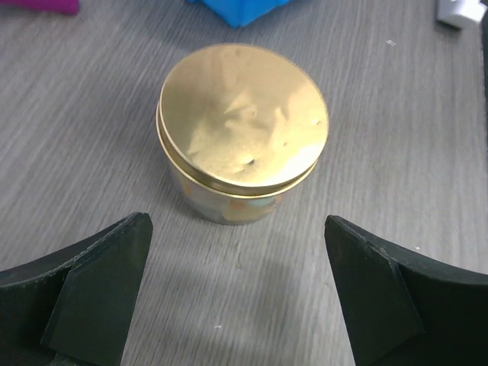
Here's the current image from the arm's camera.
[INFO] the blue bin at x=238, y=13 vs the gold lid at x=245, y=117 gripper proximity: the gold lid
